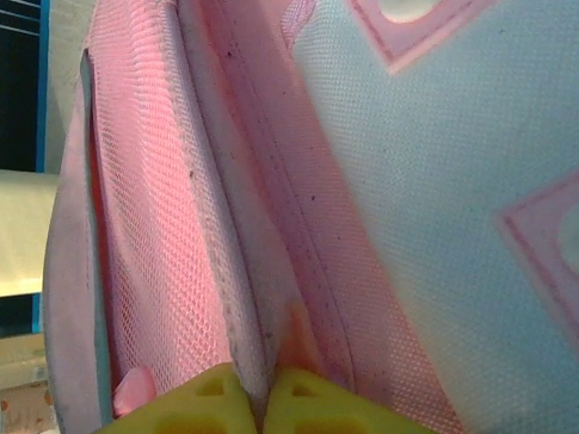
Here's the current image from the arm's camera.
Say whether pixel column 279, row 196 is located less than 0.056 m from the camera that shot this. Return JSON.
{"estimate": false}
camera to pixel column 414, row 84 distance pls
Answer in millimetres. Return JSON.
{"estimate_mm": 94}
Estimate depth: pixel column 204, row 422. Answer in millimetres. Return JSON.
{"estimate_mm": 70}
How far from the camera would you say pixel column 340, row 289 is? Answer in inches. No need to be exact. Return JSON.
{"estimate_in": 4}
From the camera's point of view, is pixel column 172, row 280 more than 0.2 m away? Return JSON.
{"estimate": false}
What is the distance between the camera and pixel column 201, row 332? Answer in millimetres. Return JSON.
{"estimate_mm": 92}
